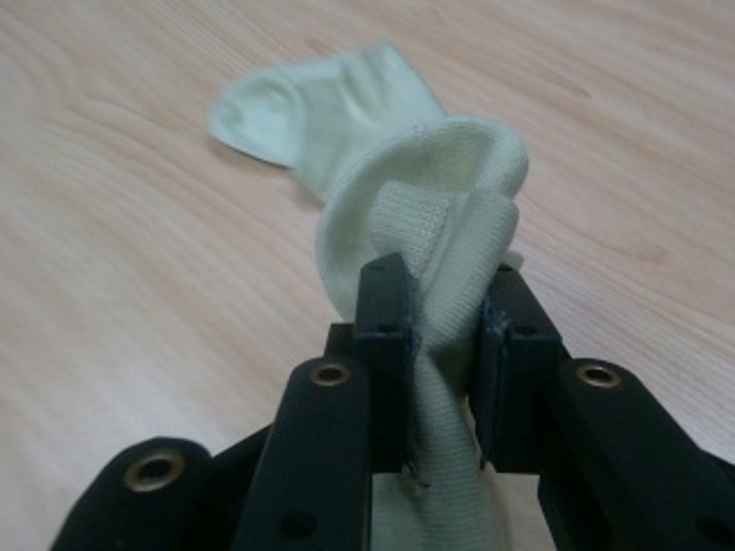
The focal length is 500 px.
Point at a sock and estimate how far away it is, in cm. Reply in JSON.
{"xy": [306, 113], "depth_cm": 24.2}
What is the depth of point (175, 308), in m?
0.212
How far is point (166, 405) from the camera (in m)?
0.194
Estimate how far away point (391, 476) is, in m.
0.083
